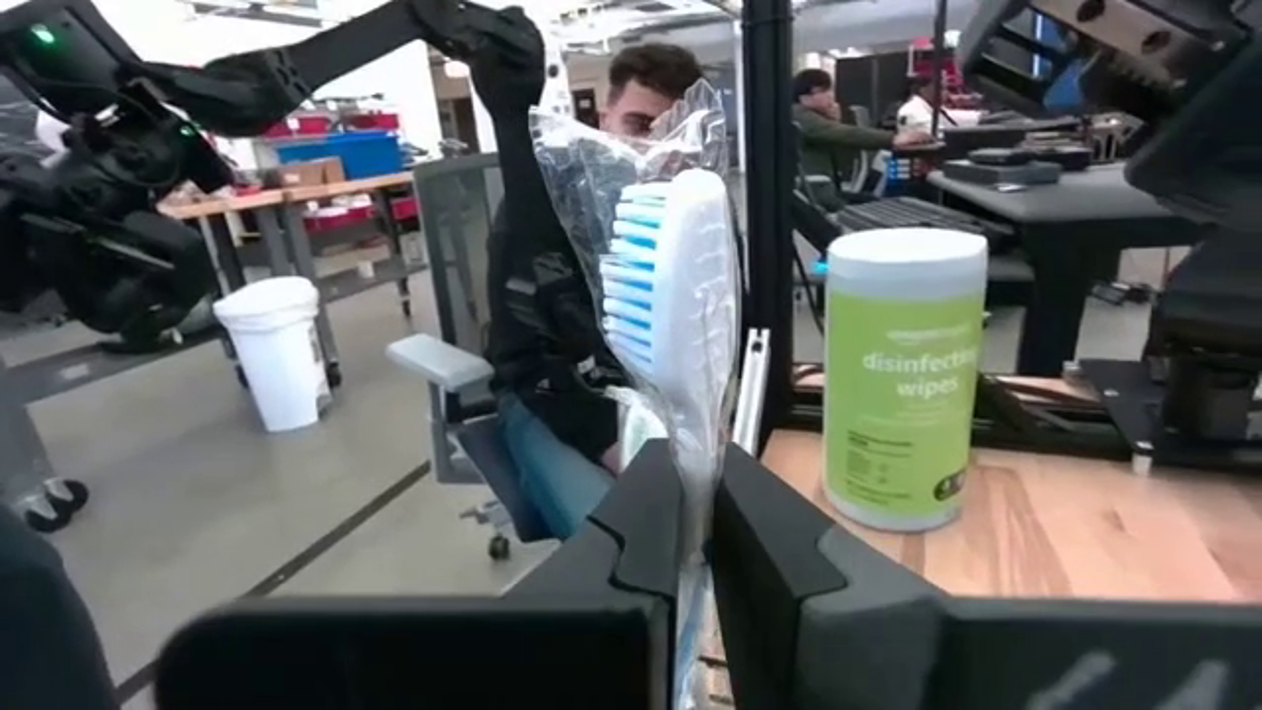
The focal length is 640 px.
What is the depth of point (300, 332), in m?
2.735
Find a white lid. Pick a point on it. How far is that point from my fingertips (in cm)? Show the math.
Where the fingertips would meet: pixel (694, 466), depth ≈ 10.9 cm
White lid: pixel (913, 253), depth ≈ 42.6 cm
Forward = object depth - fingertip depth = 42.6 - 10.9 = 31.7 cm
Right of the fingertips ≈ 17.8 cm
Down from the fingertips ≈ -8.8 cm
Total distance = √(forward² + right² + down²) = √(31.7² + 17.8² + (-8.8)²) = 37.4 cm
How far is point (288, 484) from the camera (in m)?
2.325
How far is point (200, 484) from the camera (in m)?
2.359
